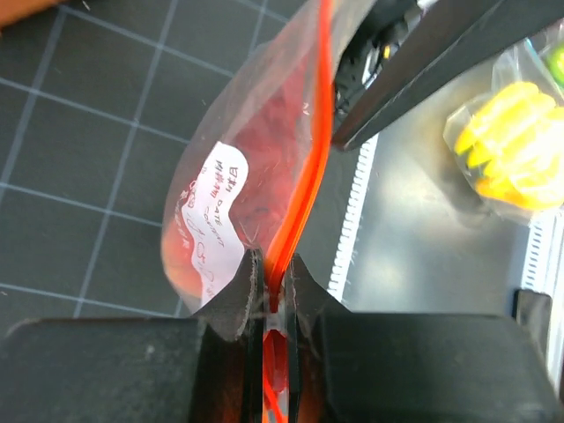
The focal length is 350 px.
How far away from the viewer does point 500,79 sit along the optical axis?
1.750ft

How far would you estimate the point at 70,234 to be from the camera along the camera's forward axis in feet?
1.279

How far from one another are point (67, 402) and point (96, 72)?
0.462 metres

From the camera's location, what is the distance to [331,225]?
48.9 centimetres

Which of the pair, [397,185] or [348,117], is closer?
[348,117]

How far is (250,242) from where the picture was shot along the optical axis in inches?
5.59

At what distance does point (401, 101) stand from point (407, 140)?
0.472 metres

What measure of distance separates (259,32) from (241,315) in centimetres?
47.6

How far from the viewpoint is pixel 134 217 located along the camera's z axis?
41.2cm

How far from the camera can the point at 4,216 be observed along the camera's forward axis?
0.371m

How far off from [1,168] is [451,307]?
2.078ft

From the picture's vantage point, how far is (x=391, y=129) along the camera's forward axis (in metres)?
0.526

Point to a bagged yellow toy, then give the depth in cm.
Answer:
(506,150), 49.3 cm

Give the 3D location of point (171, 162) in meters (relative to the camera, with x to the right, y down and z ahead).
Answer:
(-0.138, -0.063, 0.427)

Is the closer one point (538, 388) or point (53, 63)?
point (538, 388)

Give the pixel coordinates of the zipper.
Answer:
(308, 159)

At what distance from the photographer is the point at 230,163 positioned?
5.87 inches

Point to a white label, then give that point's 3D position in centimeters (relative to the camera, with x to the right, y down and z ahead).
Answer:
(215, 229), at (-3.1, 0.7, 16.0)

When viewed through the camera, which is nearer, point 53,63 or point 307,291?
point 307,291

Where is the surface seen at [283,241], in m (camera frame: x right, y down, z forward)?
(0.000, 0.010, 0.126)
